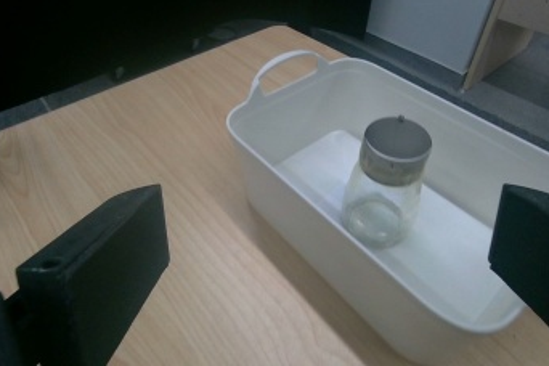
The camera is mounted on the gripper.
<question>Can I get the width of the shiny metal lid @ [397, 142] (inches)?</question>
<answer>Something like 1.8 inches.</answer>
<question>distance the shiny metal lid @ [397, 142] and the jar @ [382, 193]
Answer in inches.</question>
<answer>About 1.6 inches apart.</answer>
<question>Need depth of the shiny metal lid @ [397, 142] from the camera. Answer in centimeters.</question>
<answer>I'd estimate 26.1 centimeters.</answer>
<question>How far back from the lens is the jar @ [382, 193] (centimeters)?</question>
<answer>I'd estimate 27.3 centimeters.</answer>
